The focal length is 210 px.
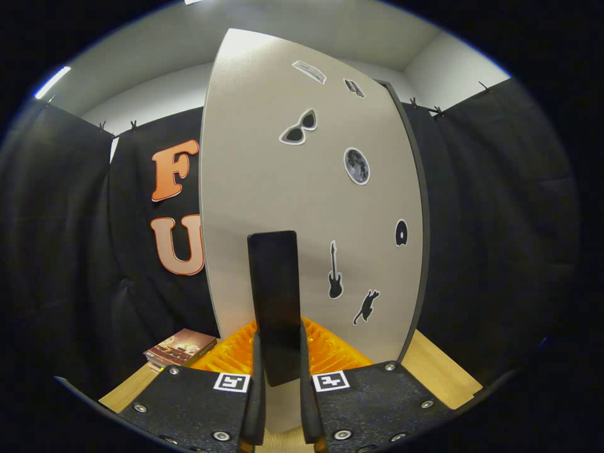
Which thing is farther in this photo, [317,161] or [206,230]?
[317,161]

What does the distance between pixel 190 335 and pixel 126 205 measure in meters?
0.74

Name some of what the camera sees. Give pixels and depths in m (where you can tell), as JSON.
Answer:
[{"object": "small box", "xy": [180, 347], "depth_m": 0.483}, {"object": "guitar", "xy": [335, 275]}, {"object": "pale cabinet door", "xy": [309, 208]}, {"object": "wooden table", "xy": [434, 368]}, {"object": "cat", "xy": [367, 306]}, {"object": "moon", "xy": [357, 165]}]

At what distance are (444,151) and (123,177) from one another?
1687mm

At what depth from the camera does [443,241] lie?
0.85 meters

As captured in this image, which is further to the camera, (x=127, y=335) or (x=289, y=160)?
(x=127, y=335)

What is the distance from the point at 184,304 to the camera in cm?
76.0

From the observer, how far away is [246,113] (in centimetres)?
15.6

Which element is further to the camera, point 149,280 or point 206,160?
point 149,280

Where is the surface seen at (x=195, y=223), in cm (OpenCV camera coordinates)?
(-43.0, -1.7, 75.7)

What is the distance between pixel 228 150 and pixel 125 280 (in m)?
1.01

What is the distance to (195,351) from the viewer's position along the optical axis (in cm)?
48.2

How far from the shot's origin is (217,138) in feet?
0.47

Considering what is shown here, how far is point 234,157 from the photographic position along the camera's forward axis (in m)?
0.15

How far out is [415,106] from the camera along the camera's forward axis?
35.33 inches

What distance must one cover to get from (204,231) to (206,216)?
0.041 ft

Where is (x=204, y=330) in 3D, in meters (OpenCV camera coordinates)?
(-0.444, 0.554, 0.762)

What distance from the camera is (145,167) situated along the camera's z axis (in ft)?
2.43
